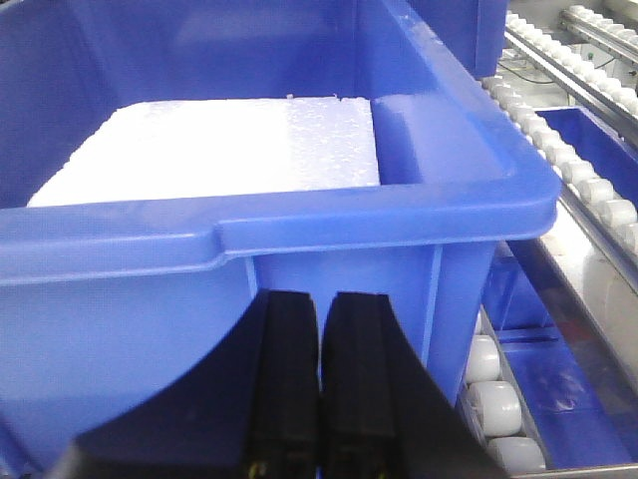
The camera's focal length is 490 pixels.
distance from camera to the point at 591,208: 46.2 cm.
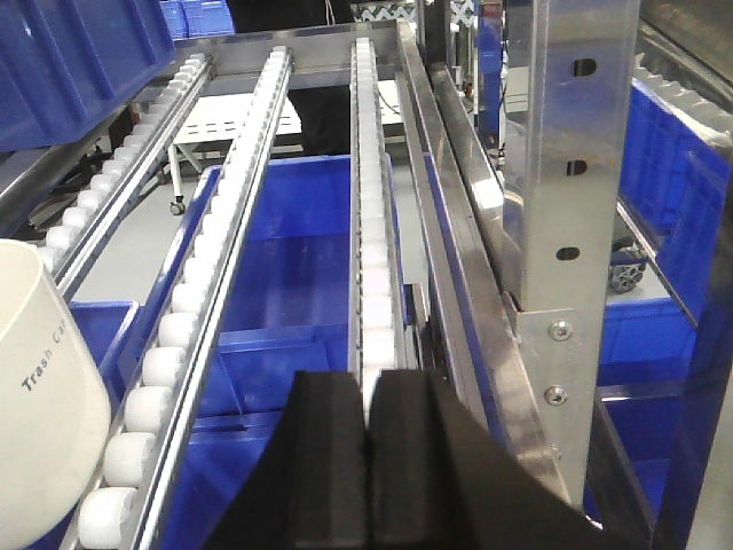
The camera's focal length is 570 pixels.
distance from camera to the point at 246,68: 102.8 cm.
